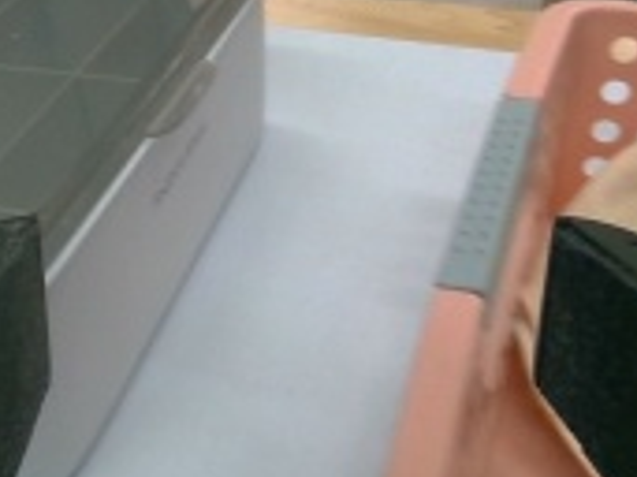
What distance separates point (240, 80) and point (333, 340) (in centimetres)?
10.6

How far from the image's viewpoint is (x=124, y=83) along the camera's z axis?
0.295m

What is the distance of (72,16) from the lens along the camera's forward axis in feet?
1.095

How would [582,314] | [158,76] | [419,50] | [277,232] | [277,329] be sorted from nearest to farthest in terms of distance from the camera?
[582,314] → [158,76] → [277,329] → [277,232] → [419,50]

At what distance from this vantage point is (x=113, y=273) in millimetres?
224

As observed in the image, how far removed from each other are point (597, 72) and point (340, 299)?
0.116 metres

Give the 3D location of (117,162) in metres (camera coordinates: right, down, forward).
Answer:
(-0.056, -0.021, 0.218)

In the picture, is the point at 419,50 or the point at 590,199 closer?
the point at 590,199

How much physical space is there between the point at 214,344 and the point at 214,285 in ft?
0.094

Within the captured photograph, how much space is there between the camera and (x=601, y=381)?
0.297ft

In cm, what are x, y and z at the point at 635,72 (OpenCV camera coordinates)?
(10.3, -5.5, 27.9)

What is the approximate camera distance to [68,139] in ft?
0.894

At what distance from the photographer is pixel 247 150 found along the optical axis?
33.7cm

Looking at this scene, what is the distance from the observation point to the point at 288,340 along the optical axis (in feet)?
0.901

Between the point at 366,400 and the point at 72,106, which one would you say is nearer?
the point at 366,400

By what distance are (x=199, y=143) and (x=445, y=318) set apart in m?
0.130

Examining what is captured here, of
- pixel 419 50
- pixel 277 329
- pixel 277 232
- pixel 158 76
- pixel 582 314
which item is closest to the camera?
pixel 582 314

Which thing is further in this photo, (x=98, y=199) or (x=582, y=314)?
(x=98, y=199)

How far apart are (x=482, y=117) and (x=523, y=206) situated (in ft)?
0.526

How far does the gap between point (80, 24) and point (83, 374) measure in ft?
0.562

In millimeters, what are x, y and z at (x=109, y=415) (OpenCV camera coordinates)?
(-66, 56, 252)

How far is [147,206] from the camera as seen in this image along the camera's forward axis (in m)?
0.239

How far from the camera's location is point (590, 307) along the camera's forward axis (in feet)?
0.304
